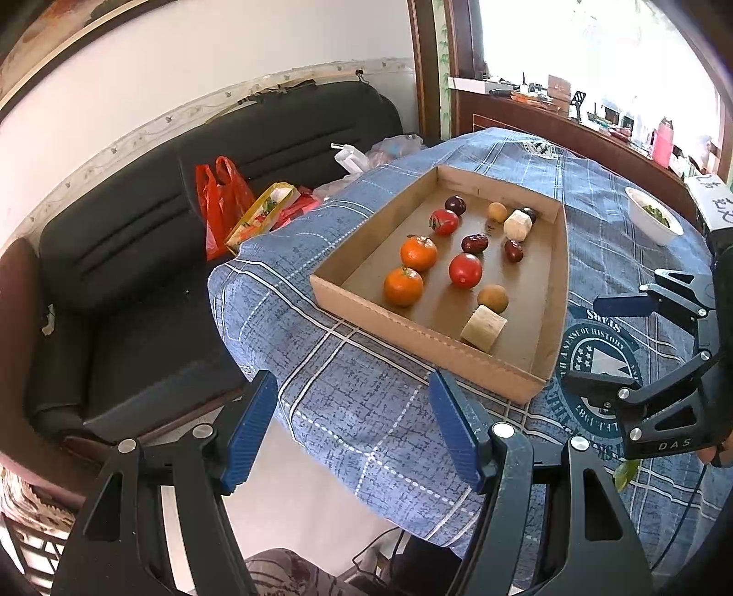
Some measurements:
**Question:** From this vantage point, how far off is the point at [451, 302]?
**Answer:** 24.6 centimetres

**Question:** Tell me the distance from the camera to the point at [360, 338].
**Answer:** 23.0 centimetres

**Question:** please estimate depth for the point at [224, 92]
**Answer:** 93.5 centimetres

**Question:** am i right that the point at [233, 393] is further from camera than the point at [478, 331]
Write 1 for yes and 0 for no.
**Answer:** 1

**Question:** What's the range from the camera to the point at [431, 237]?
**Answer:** 31.3 centimetres

